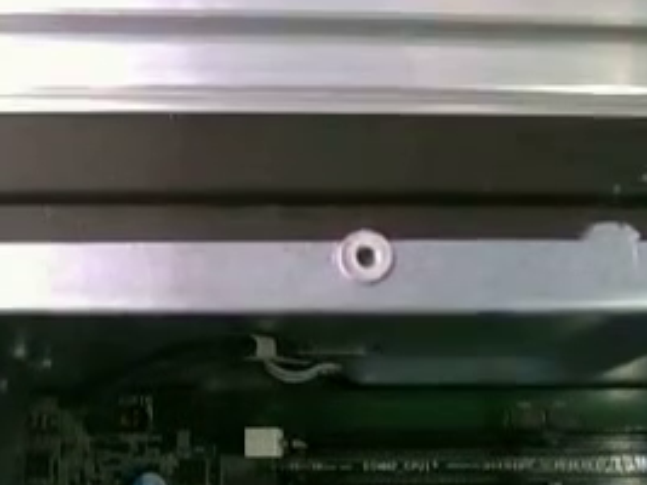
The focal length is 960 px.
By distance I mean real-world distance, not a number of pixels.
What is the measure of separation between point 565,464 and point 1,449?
136 mm

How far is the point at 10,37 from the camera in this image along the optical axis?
0.267m

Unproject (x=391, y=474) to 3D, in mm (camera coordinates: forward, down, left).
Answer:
(229, 56, -16)

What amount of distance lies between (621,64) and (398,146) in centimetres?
21.0

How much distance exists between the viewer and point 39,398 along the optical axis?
0.753 feet

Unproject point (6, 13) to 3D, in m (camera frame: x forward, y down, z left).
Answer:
(0.269, -0.064, 0.088)

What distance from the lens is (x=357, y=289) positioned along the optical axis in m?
0.088

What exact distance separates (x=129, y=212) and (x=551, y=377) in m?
0.164

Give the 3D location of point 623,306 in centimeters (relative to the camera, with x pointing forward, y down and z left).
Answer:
(9.0, 0.6, -2.8)

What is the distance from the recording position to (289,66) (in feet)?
0.896

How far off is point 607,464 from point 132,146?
18.0 centimetres

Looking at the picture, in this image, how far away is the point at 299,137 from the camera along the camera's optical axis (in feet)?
0.295

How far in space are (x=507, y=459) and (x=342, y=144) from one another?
0.161 meters

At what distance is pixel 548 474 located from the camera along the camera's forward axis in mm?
232

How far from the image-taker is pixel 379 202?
0.090 m

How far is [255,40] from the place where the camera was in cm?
27.4

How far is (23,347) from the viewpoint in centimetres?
16.3
